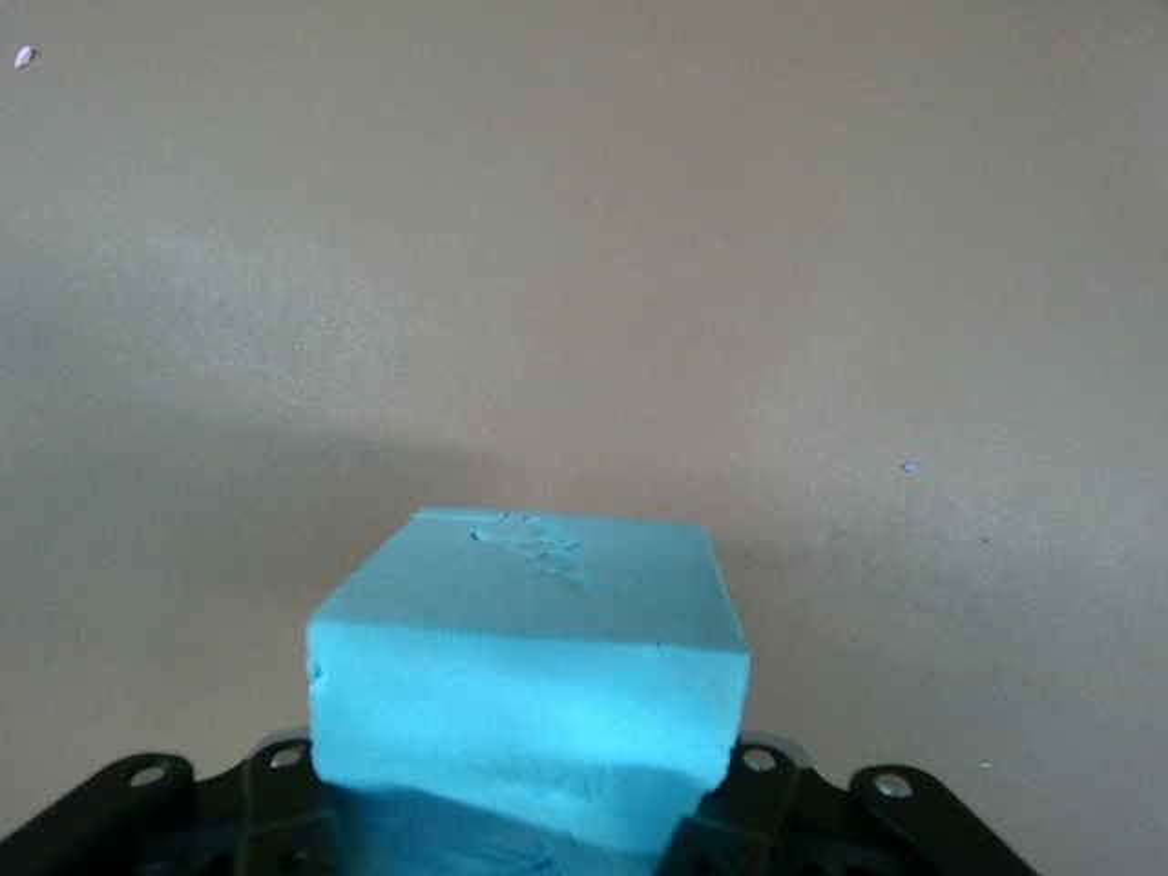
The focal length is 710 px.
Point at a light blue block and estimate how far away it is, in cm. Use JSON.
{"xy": [533, 674], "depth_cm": 10.0}
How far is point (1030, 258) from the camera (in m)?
0.259
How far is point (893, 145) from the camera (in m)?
0.257
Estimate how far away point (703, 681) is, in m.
0.101
